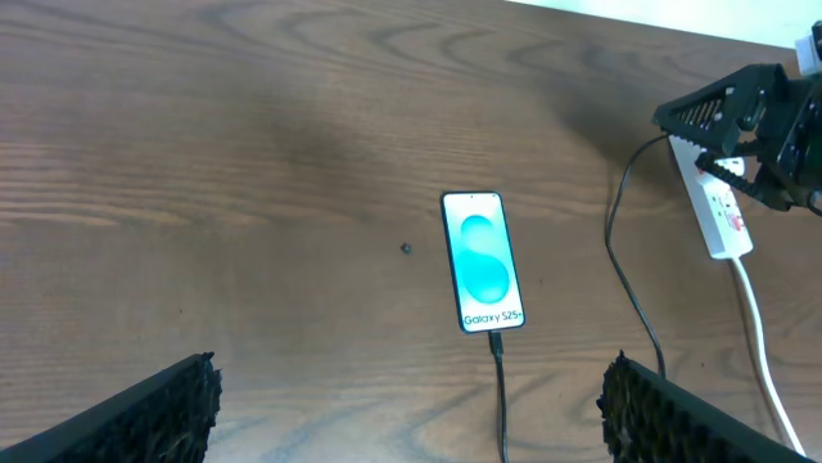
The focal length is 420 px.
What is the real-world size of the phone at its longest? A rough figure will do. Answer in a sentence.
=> Measured along its longest side, the phone is about 16 cm.
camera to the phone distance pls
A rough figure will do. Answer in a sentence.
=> From where the picture was taken, the phone is about 47 cm away.
